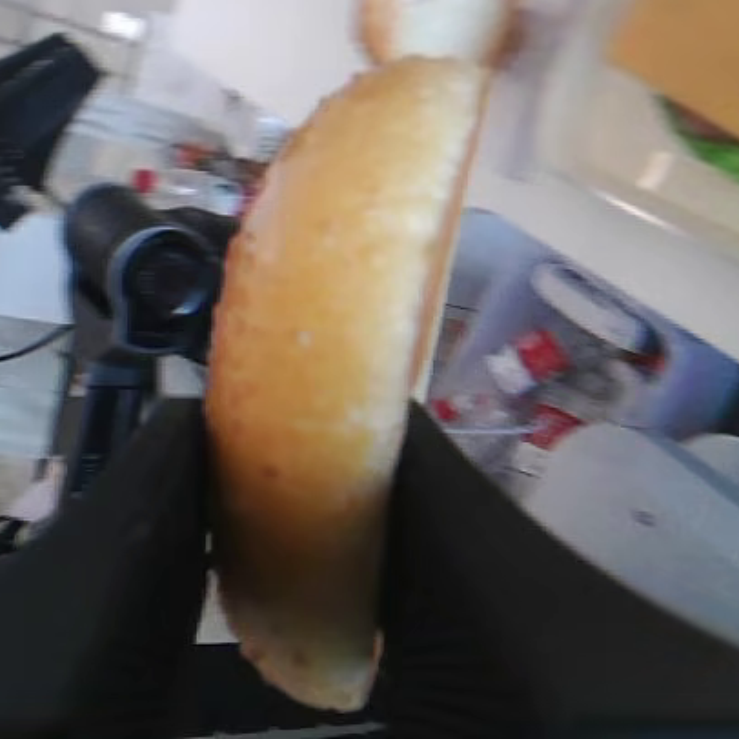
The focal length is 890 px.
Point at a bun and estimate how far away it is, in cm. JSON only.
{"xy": [341, 252], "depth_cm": 9.9}
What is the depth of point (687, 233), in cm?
37.1
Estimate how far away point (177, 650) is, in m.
0.097
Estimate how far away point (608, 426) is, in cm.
68.5
